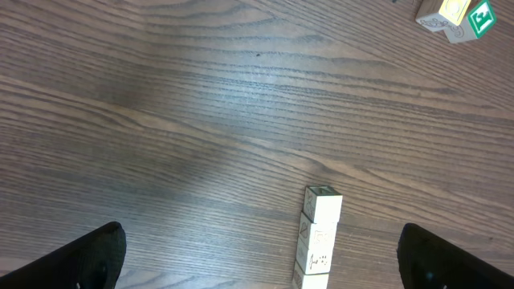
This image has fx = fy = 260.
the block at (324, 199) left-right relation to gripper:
Right.
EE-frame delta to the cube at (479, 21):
22.9 cm right, 7.0 cm up and 22.6 cm forward.
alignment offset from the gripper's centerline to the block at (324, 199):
6.8 cm right and 9.6 cm down.
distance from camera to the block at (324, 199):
26.8 cm.
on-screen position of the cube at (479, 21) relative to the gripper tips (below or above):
Above.
